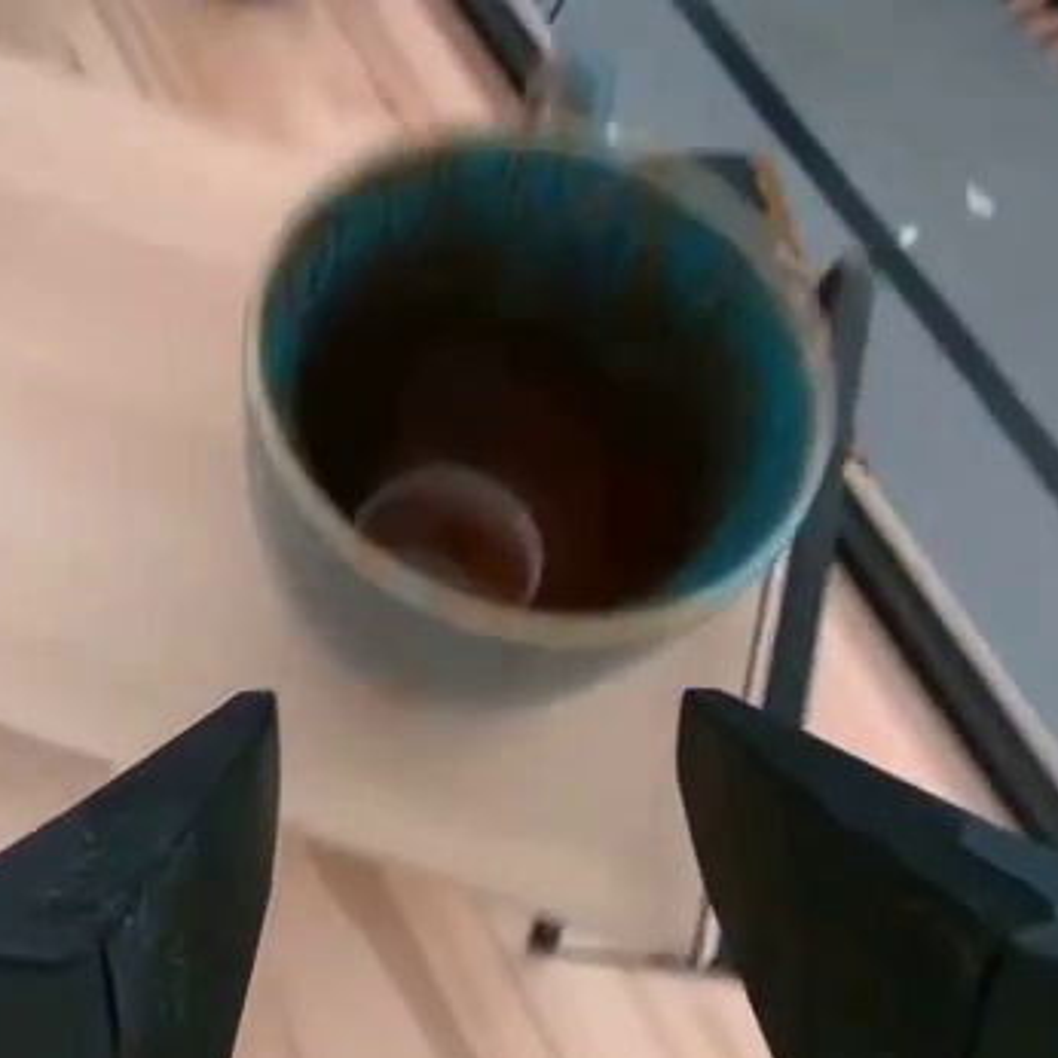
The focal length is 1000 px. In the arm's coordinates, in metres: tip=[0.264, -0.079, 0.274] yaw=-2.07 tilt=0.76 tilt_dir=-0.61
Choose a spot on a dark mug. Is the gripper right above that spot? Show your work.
Dark mug: pixel (530, 414)
Going straight down, the gripper lands at: (375, 857)
Offset right in the image ~ 0.033 m
Offset up in the image ~ 0.099 m
Image right, in the arm's axes = (cos(yaw), sin(yaw)) = (cos(-2.07), sin(-2.07)) = (-0.479, -0.878)
Image up, in the arm's axes = (-sin(yaw), cos(yaw)) = (0.878, -0.479)
Move = offset right * image right + offset up * image up = 0.033 * (-0.479, -0.878) + 0.099 * (0.878, -0.479) = (0.071, -0.076) m
Target = tip + move = (0.264, -0.079) + (0.071, -0.076) = (0.335, -0.155) m
Distance to move = sqrt(0.071**2 + (-0.076)**2) = 0.104 m
Lined up (within 0.02 m)? 0.104 >= 0.02, so no
